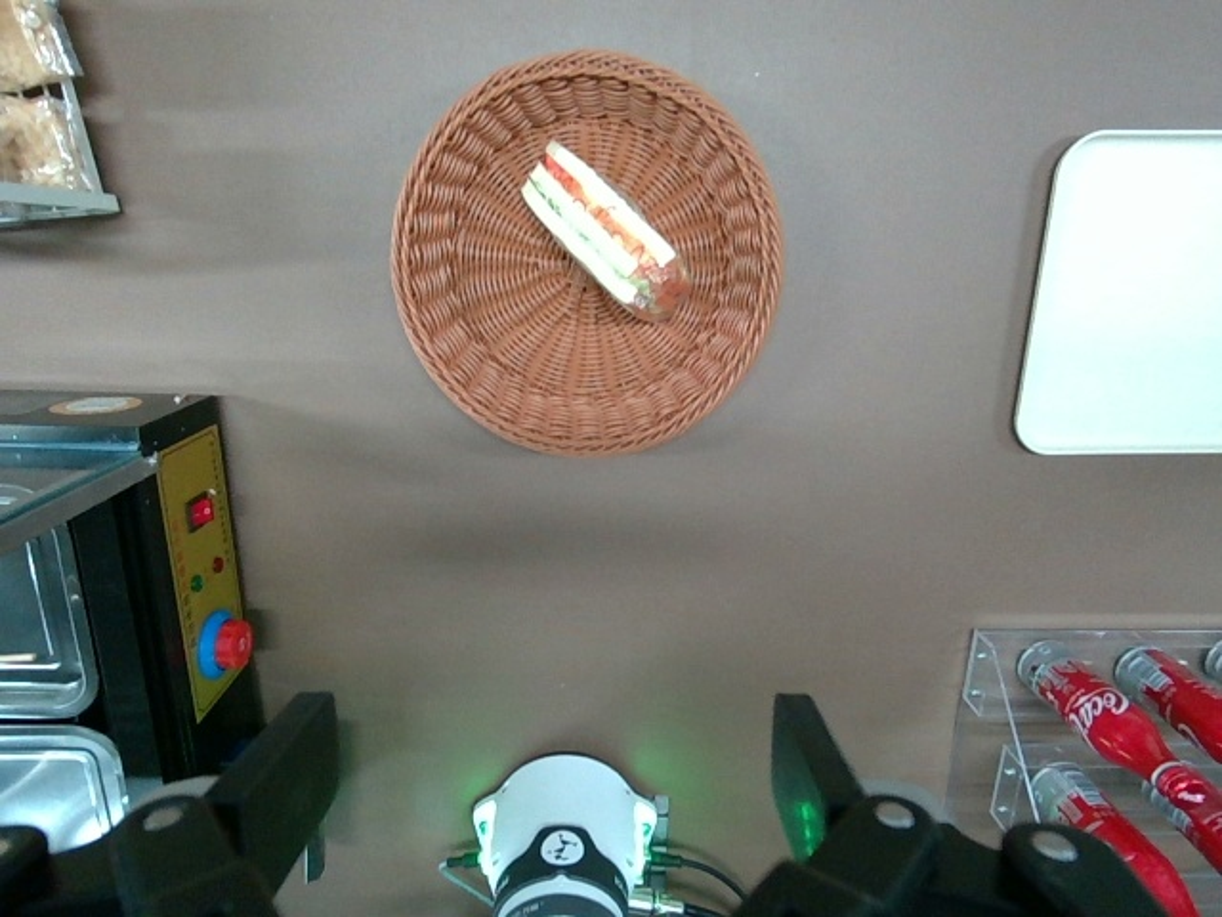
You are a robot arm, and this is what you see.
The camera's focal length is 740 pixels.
Set the gripper width for the round reddish-brown wicker basket near <516, 333>: how wide is it? Give it in meters. Format: JSON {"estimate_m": 0.291}
Range to the round reddish-brown wicker basket near <516, 333>? Give it in meters. Format: JSON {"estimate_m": 0.611}
